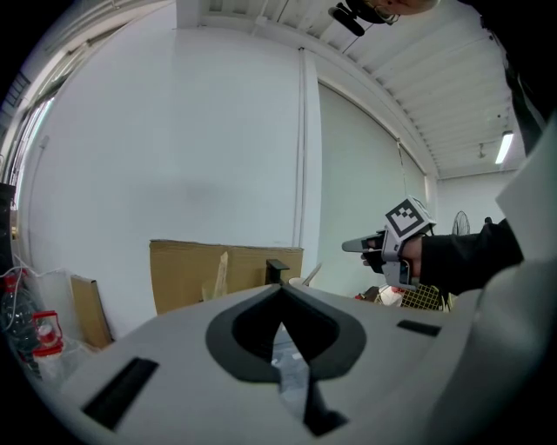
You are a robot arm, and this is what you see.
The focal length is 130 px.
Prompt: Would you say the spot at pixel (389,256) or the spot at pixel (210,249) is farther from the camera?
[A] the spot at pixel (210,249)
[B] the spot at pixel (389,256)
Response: [A] the spot at pixel (210,249)

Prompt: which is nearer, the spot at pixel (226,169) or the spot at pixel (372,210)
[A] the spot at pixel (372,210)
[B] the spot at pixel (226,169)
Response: [B] the spot at pixel (226,169)

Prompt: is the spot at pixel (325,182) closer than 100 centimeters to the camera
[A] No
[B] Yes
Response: [B] Yes

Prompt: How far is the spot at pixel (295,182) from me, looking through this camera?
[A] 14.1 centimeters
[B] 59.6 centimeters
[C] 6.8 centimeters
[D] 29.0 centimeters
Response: [B] 59.6 centimeters

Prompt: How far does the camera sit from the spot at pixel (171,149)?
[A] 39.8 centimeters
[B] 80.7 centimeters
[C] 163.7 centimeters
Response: [A] 39.8 centimeters

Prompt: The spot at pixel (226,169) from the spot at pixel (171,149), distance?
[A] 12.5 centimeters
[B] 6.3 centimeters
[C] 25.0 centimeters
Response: [C] 25.0 centimeters

